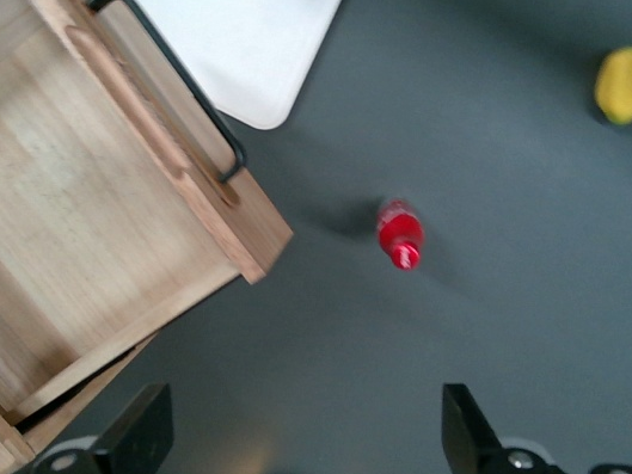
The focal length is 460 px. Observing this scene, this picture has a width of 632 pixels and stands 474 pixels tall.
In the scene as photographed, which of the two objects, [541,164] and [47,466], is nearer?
[47,466]

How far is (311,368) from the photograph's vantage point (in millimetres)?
711

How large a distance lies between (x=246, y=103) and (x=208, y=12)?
0.120m

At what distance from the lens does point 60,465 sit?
10.0cm

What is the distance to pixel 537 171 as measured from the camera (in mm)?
595

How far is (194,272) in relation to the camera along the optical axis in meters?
0.434

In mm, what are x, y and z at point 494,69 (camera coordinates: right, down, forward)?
(224, -210, 568)

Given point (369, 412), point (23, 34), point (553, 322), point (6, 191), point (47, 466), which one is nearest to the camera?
point (47, 466)

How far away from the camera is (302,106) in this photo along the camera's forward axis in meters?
0.605

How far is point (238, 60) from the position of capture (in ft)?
1.951

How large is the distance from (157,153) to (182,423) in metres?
0.587

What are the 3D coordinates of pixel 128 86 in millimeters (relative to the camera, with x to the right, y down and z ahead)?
(-127, -102, 313)

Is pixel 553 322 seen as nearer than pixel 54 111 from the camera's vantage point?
No

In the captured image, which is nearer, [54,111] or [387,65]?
[54,111]

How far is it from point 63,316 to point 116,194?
0.467ft

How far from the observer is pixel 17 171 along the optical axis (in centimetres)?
43.1

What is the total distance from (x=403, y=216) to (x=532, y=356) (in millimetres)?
328

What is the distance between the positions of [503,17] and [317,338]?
501 mm

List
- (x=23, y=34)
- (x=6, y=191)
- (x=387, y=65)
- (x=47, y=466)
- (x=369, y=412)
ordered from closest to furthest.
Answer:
1. (x=47, y=466)
2. (x=23, y=34)
3. (x=6, y=191)
4. (x=387, y=65)
5. (x=369, y=412)

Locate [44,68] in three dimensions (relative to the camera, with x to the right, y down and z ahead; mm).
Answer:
(-236, -147, 404)

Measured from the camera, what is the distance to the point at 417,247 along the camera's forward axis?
473mm

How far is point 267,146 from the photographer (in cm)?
62.3

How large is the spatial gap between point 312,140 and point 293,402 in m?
0.412
